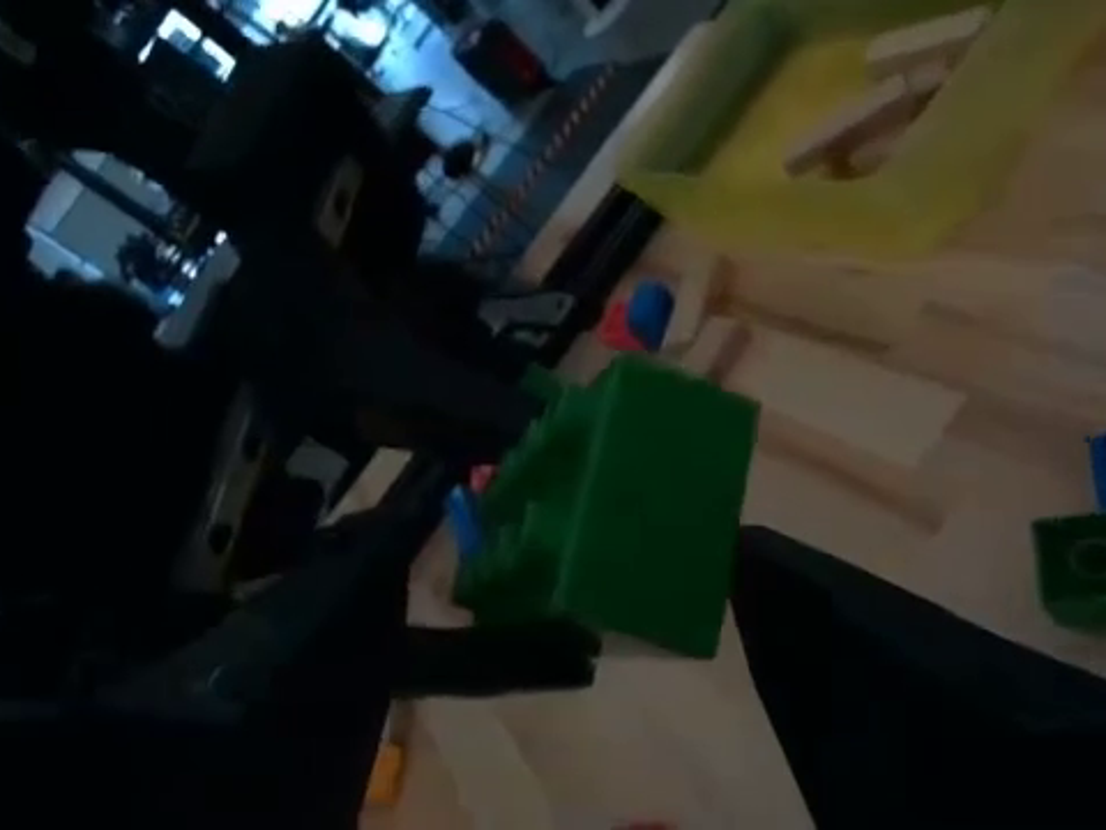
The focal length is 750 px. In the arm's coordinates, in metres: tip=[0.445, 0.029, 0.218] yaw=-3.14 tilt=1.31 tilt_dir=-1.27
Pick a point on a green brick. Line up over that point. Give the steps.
Green brick: pixel (609, 506)
Spot straight below the gripper: (579, 545)
Offset right in the image: about 0.017 m
Offset up in the image: about -0.012 m (measured parallel to the ground, though from here the point appears above the landing spot)
Image right, in the arm's axes = (cos(yaw), sin(yaw)) = (cos(-3.14), sin(-3.14)) = (-1.000, -0.002)
Image up, in the arm's axes = (-sin(yaw), cos(yaw)) = (0.002, -1.000)
Move = offset right * image right + offset up * image up = 0.017 * (-1.000, -0.002) + (-0.012) * (0.002, -1.000) = (-0.017, 0.012) m
Goal = tip + move = (0.445, 0.029) + (-0.017, 0.012) = (0.428, 0.041) m
Length of the move = sqrt((-0.017)^2 + 0.012^2) = 0.021 m
Lined up before moving (within 0.02 m)? 0.021 >= 0.02, so no
